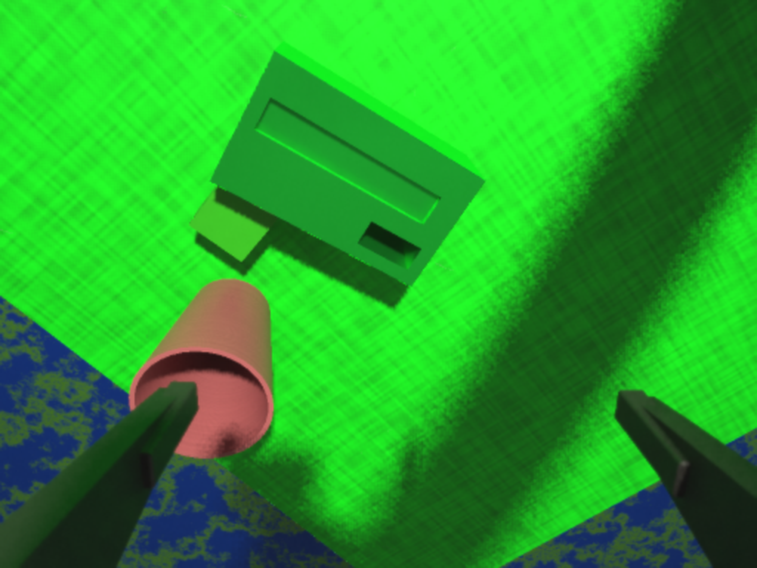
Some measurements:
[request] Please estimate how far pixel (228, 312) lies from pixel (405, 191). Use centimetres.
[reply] 13.8 cm
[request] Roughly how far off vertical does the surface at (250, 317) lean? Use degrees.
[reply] 7 degrees
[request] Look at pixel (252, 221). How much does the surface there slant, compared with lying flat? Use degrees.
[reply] 0 degrees
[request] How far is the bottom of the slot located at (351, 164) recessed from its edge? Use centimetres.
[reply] 0.5 cm
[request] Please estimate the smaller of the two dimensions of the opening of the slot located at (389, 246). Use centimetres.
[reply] 1.7 cm
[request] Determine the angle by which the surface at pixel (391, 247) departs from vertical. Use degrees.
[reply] 0 degrees
